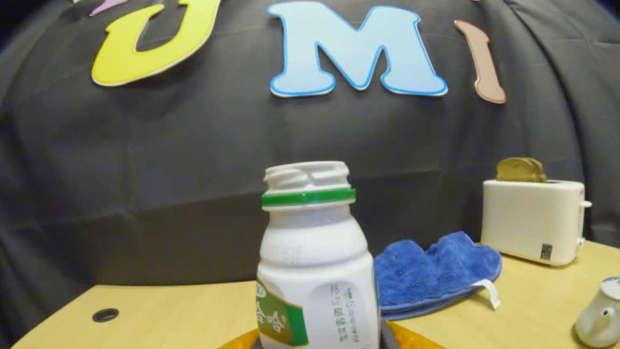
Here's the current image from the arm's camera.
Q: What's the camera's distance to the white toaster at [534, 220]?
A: Around 12.3 inches
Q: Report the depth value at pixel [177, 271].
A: Around 15.2 inches
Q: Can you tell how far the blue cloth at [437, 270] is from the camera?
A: Around 12.0 inches
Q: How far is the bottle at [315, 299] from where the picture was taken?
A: Around 3.1 inches
